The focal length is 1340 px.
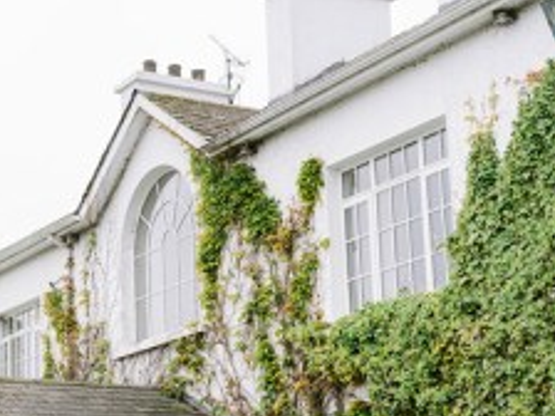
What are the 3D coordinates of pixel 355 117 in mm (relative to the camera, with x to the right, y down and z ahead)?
(808, -947, 14462)

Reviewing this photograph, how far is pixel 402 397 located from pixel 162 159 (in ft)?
18.9

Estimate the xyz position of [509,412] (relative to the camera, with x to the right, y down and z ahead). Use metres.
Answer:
(1.97, 1.76, 11.74)

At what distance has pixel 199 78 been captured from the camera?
20600 millimetres

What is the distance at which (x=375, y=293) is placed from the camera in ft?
46.0

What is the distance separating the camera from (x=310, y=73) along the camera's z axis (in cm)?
1668

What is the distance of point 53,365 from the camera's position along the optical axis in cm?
1929

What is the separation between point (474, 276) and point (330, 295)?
235 centimetres

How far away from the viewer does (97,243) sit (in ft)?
61.1

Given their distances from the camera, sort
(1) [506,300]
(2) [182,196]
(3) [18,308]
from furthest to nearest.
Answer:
1. (3) [18,308]
2. (2) [182,196]
3. (1) [506,300]

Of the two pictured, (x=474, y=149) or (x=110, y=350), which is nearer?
(x=474, y=149)

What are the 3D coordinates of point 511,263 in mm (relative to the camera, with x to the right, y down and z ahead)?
(2021, 495, 12025)

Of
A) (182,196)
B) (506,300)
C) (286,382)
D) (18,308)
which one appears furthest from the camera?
(18,308)

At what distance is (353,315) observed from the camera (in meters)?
13.8

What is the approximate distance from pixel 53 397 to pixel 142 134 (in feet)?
13.1

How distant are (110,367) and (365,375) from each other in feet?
18.1

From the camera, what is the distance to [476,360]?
12.2 metres

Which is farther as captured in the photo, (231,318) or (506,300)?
(231,318)

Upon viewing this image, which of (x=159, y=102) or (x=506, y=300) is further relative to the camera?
(x=159, y=102)

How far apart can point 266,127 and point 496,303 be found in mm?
4320

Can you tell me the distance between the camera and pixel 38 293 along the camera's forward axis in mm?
20116

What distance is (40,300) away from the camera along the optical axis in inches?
792

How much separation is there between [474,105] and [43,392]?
6220 millimetres
